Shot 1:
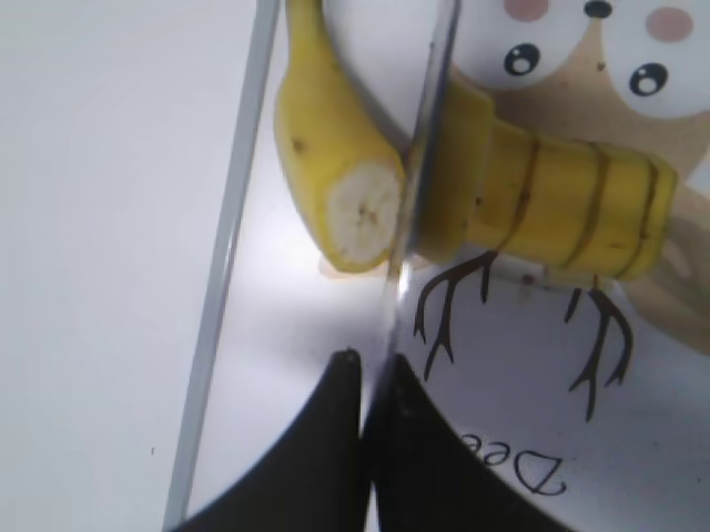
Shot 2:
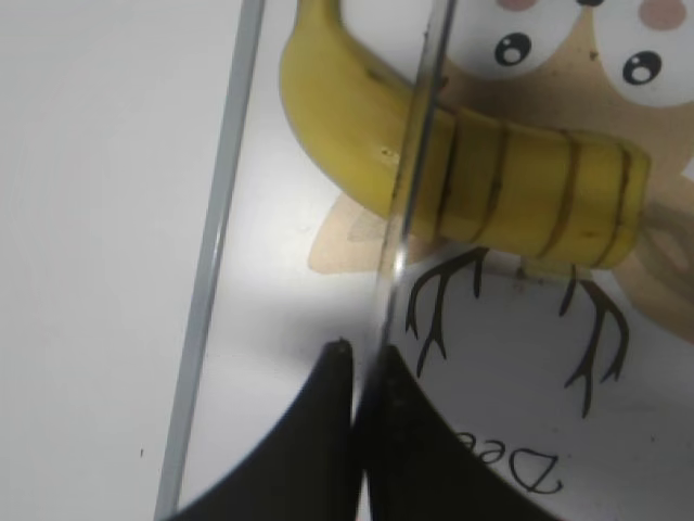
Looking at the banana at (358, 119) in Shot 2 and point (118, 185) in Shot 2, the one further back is point (118, 185) in Shot 2.
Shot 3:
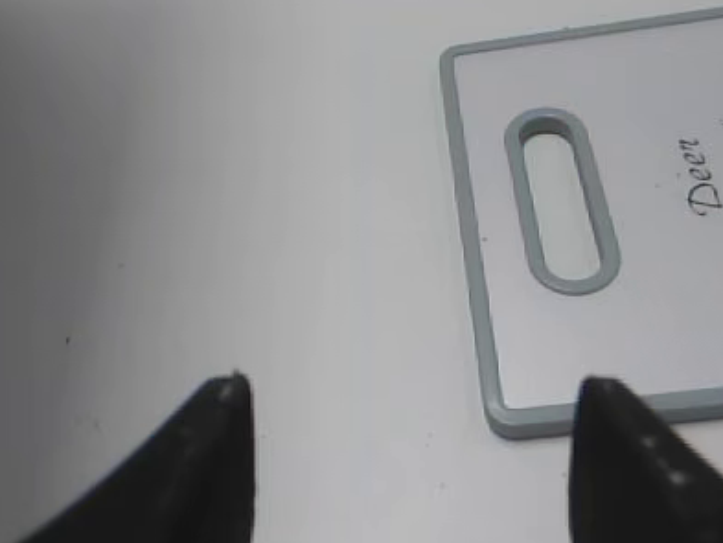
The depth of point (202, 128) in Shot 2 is 20 cm.
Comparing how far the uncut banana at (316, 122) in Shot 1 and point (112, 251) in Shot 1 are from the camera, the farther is point (112, 251) in Shot 1.
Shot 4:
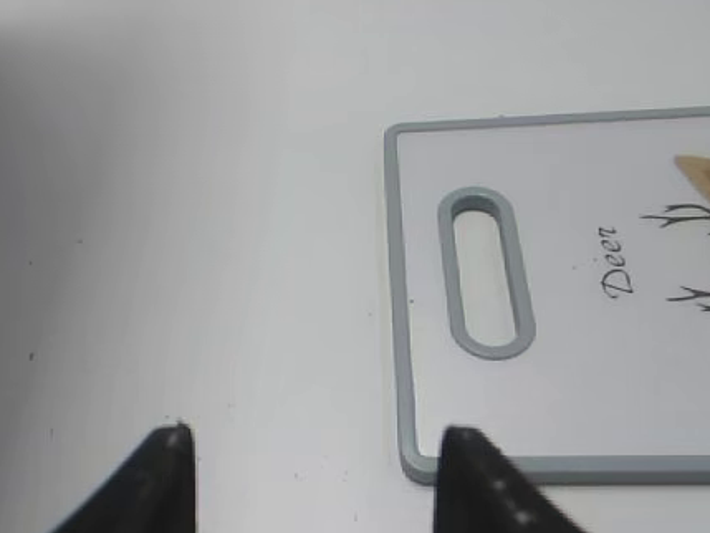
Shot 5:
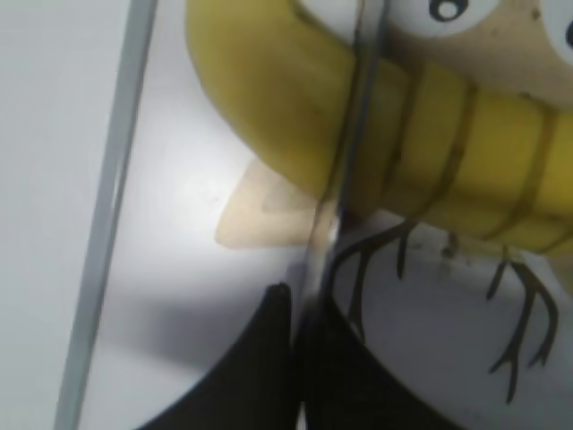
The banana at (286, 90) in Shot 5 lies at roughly 11 cm from the camera.
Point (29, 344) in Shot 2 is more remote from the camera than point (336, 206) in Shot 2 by 3 cm.
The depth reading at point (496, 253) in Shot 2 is 18 cm.
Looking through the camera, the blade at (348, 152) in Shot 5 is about 10 cm away.
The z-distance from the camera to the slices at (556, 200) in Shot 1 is 15 cm.
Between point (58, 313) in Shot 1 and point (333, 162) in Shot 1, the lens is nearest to point (333, 162) in Shot 1.
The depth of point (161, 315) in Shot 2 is 20 cm.
